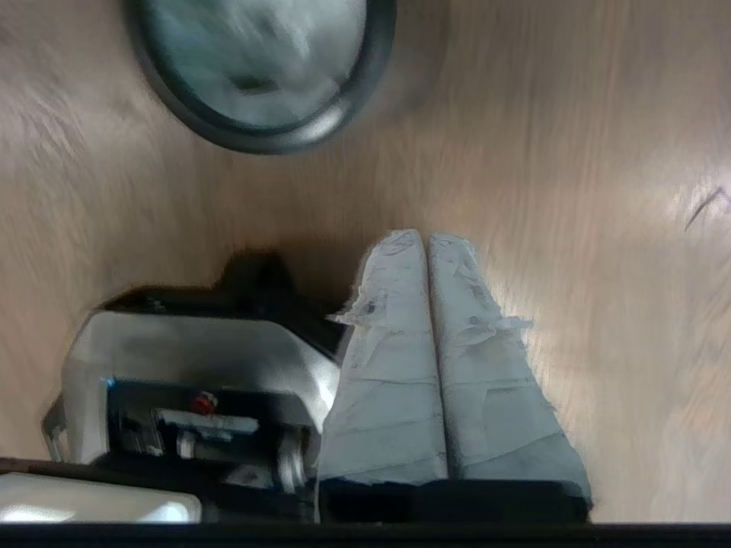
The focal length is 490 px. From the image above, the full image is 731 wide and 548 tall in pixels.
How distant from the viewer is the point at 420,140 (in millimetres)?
652

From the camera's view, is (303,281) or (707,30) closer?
(707,30)

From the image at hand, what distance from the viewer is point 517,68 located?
59.4 cm

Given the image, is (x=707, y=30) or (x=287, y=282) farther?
(x=287, y=282)

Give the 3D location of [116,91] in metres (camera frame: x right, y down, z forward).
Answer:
(-0.366, -0.269, 0.729)

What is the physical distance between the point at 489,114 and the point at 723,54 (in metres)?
0.266

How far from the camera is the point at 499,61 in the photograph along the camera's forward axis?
596 mm

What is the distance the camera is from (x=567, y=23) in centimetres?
56.7

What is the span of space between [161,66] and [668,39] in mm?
545

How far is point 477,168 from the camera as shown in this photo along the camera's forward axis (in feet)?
2.130

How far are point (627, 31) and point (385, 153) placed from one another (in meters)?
0.322

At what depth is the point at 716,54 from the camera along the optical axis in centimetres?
54.2

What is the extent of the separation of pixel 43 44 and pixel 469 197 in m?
0.660

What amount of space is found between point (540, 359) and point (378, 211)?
0.337 m

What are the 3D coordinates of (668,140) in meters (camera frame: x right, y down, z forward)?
(0.373, -0.165, 0.587)

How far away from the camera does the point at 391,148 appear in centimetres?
66.6

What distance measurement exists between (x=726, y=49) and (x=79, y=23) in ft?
2.756

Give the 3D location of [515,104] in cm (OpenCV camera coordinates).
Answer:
(18.8, -21.3, 61.0)

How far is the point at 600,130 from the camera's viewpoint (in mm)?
601

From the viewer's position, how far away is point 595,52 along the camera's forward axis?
1.878 ft
